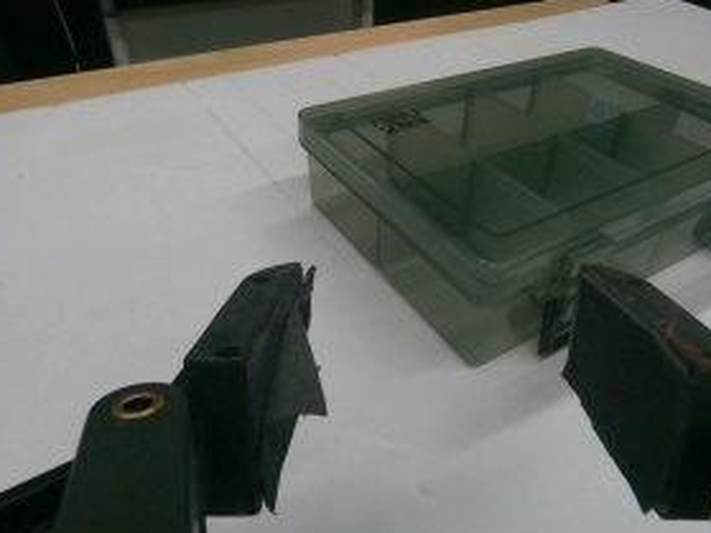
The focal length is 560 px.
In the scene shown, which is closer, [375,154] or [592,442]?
[592,442]

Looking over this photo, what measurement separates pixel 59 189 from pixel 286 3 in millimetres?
1587

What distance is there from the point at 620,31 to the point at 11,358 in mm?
536

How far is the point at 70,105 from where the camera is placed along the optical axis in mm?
363

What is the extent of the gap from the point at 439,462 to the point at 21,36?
5.660 feet

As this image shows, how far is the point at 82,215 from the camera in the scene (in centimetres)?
26.8

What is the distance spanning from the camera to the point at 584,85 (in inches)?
12.20

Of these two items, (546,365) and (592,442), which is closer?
(592,442)

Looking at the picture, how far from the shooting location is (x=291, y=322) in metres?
0.09

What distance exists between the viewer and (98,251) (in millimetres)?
246

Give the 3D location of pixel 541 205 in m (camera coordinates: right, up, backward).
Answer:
(0.067, 0.022, -0.197)

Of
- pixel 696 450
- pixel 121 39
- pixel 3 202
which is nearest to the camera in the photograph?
pixel 696 450

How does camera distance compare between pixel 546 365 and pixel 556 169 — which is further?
pixel 556 169

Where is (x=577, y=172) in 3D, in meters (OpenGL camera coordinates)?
(0.099, 0.042, -0.242)

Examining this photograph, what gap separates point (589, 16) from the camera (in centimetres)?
53.6

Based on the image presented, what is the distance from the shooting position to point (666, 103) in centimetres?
28.3

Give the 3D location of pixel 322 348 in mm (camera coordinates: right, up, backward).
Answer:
(-12, -30, -203)

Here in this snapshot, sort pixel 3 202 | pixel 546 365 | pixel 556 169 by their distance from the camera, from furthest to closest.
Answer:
pixel 3 202, pixel 556 169, pixel 546 365

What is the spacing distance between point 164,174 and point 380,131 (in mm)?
127

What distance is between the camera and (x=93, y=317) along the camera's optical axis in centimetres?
21.5

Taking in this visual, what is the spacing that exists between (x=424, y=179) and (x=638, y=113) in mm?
136

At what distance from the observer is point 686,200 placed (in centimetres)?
20.3

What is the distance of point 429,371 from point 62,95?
0.37 m
